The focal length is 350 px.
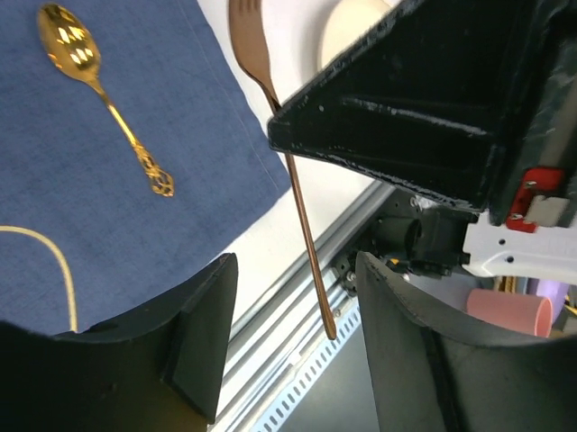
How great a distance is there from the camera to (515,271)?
35.2 centimetres

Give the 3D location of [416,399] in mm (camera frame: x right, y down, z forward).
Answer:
(26, 38, 73)

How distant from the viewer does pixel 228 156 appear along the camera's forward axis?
0.358 m

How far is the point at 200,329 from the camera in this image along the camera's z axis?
94 mm

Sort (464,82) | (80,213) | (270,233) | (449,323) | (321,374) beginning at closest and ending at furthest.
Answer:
(449,323) < (464,82) < (80,213) < (270,233) < (321,374)

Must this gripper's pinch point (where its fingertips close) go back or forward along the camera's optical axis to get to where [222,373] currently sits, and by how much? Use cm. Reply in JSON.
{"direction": "back", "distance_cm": 2.7}

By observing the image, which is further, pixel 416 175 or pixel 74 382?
pixel 416 175

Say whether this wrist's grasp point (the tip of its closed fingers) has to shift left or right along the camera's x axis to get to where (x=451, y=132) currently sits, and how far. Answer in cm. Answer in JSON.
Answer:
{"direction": "right", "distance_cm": 4.5}

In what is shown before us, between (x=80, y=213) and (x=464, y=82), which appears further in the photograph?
(x=80, y=213)

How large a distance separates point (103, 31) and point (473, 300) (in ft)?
2.465

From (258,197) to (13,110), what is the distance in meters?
0.218

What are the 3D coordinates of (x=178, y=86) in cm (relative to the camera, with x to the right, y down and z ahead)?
(-10.5, -11.9, 32.1)

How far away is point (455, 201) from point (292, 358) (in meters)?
0.385

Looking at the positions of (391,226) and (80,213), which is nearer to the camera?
(80,213)

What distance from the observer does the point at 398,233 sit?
0.466m

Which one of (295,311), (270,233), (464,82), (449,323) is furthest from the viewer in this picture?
(295,311)

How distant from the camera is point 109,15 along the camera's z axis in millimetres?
282

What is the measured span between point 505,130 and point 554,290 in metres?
0.904

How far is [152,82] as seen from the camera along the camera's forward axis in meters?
0.308

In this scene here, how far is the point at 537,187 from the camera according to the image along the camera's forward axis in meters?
0.086

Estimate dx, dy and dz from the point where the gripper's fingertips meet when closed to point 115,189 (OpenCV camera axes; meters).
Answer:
(-0.152, -0.042, 0.148)

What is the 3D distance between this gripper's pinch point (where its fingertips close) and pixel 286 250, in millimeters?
276

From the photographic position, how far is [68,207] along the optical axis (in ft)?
0.906

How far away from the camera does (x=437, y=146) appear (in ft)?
0.351

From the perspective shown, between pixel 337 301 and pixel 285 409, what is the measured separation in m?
0.151

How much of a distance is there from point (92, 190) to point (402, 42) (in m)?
0.272

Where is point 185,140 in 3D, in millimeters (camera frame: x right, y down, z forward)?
(-102, -72, 331)
